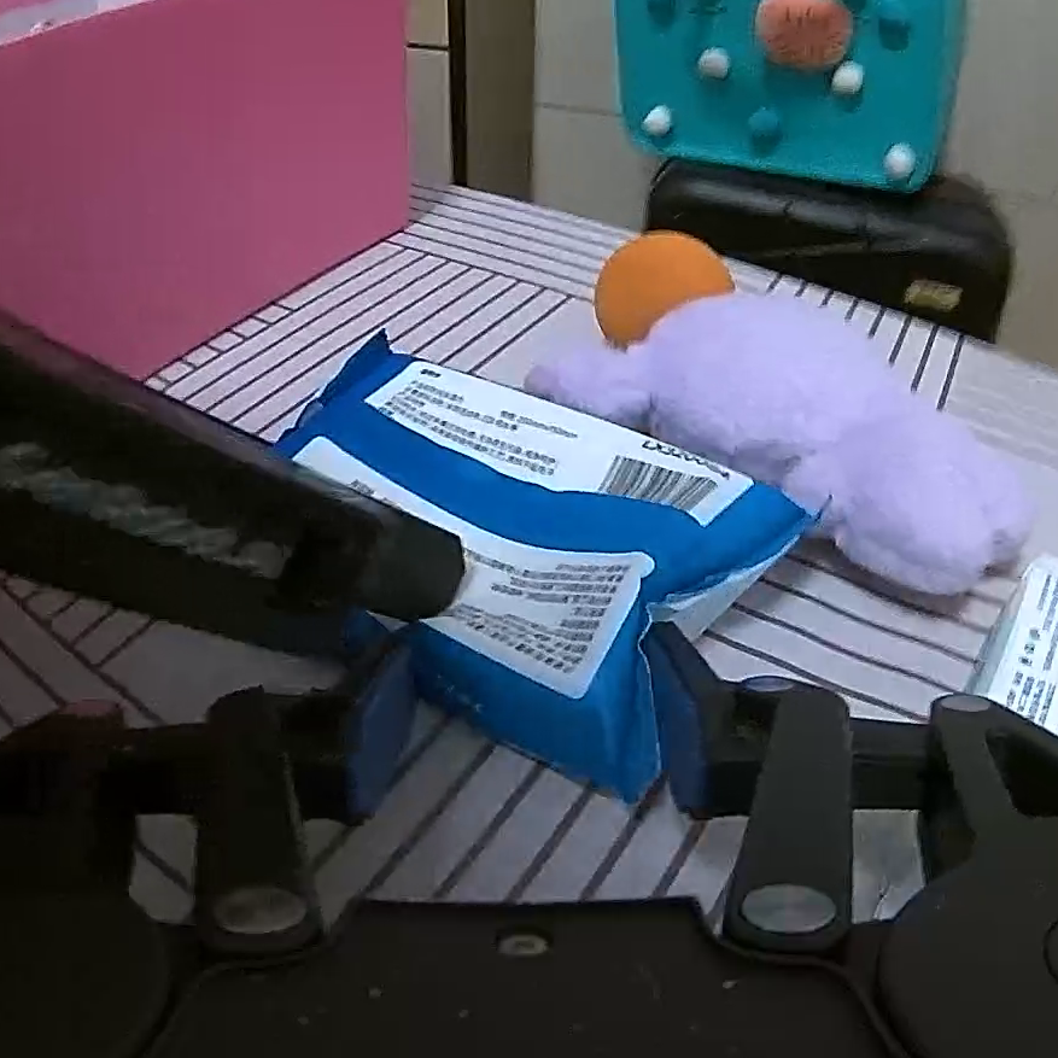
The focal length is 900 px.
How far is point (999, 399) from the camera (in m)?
0.259
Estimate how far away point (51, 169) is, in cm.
19.9
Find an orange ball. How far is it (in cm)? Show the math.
Position in the image: (652, 273)
Endpoints: (596, 312), (711, 249)
Size in pixels = √((711 - 596)² + (312 - 249)²) = 131 px
Real size ≈ 3.8 cm
Depth = focal length × real size / size in pixels = 900 × 3.8 / 131 = 26.1 cm
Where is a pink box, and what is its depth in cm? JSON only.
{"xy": [128, 147], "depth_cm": 21.9}
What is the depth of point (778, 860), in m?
0.063
